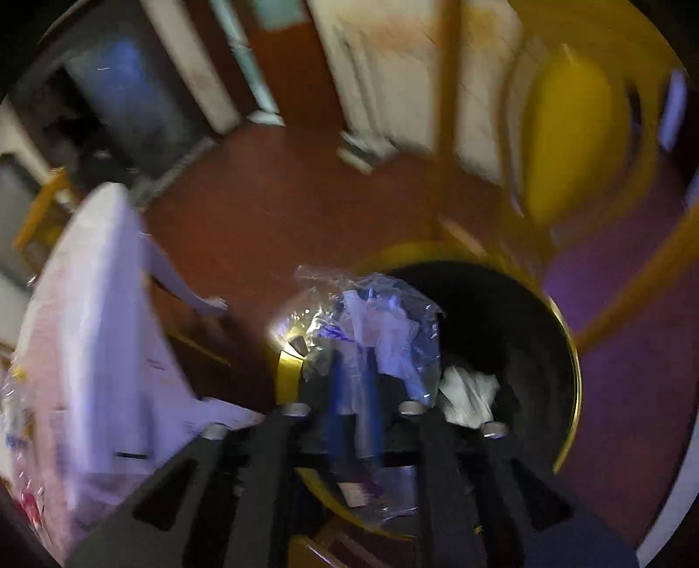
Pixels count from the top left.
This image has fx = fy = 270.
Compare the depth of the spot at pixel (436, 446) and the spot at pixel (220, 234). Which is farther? the spot at pixel (220, 234)
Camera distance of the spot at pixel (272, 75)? 142.0 cm
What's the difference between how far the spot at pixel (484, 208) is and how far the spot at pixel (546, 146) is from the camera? 83.2 cm
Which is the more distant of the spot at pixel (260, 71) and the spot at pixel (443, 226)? the spot at pixel (260, 71)
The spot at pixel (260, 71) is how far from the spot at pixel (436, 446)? 230.5 cm
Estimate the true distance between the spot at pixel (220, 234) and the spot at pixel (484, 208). 136.1 cm
